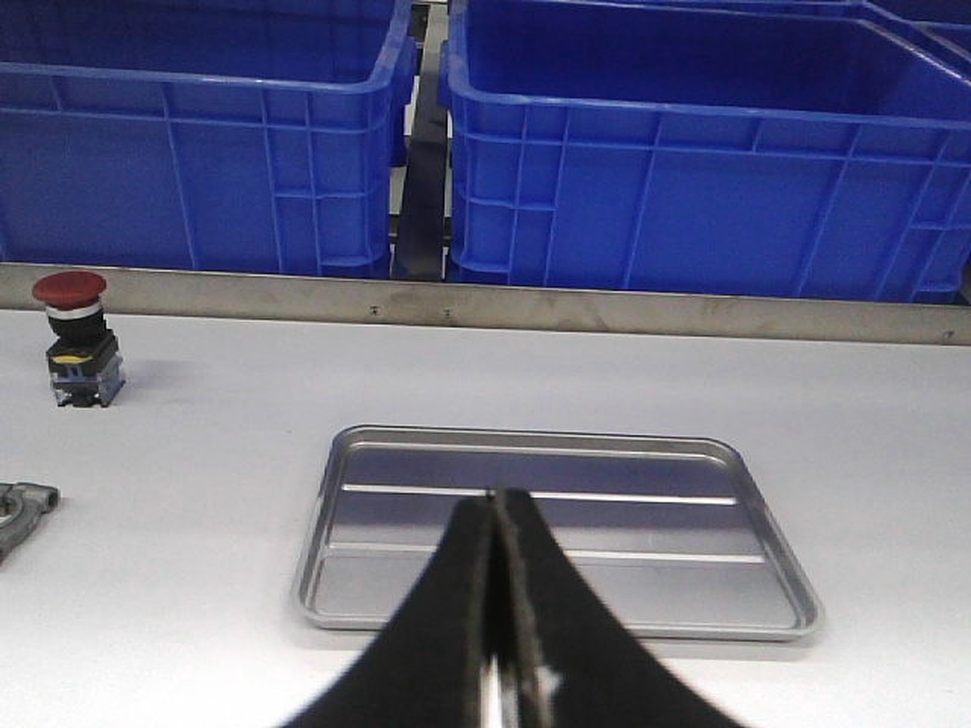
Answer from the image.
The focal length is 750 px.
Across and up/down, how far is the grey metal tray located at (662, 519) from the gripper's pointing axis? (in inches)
right 3.6, down 6.1
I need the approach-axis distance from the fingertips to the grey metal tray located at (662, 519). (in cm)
24.3
